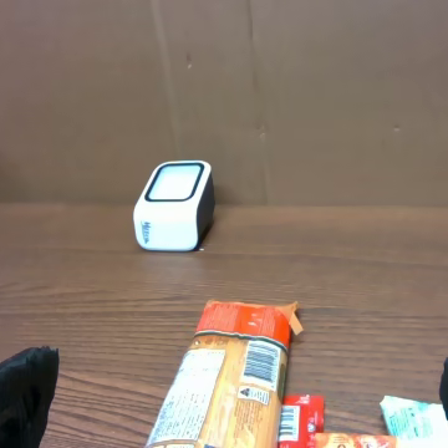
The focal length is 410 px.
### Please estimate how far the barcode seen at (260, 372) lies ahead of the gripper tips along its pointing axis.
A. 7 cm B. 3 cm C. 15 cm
C

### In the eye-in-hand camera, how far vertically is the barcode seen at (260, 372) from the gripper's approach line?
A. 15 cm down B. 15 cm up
A

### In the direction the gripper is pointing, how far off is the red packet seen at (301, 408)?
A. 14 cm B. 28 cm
A

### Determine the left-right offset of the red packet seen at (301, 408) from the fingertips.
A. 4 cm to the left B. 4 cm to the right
B

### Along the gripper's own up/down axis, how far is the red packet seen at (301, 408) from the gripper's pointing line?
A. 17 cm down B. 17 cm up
A

